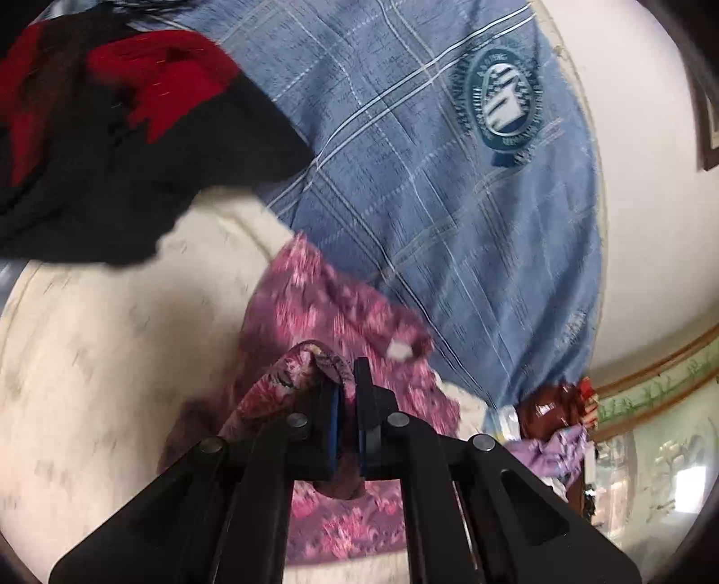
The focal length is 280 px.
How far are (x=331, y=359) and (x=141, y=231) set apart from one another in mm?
151

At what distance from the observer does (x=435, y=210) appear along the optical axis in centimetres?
28.7

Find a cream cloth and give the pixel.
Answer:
(104,360)

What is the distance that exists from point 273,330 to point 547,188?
369 millimetres

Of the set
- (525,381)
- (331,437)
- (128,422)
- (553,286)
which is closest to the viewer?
(331,437)

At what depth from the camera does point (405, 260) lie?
323 mm

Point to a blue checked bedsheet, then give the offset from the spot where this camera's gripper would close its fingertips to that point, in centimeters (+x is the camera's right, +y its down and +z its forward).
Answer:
(427,189), offset (8.0, -15.1, 14.1)

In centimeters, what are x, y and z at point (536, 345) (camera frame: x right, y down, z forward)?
(38.9, 9.9, 48.8)

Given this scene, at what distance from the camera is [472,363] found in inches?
18.65

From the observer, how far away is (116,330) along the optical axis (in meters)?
0.127

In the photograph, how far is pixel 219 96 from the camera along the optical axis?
13.9cm

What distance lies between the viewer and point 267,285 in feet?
0.746

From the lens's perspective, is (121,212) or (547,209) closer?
(121,212)

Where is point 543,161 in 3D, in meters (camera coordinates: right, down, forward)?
(0.242, -0.174, 0.257)

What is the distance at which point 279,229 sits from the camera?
25.5cm

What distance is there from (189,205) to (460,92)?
0.899 feet

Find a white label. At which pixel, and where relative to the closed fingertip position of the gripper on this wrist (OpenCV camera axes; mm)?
[400,349], offset (60, 28, 204)

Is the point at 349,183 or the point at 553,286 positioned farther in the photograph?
the point at 553,286

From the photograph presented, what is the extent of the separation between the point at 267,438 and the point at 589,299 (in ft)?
2.117

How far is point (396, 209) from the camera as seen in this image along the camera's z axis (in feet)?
0.924
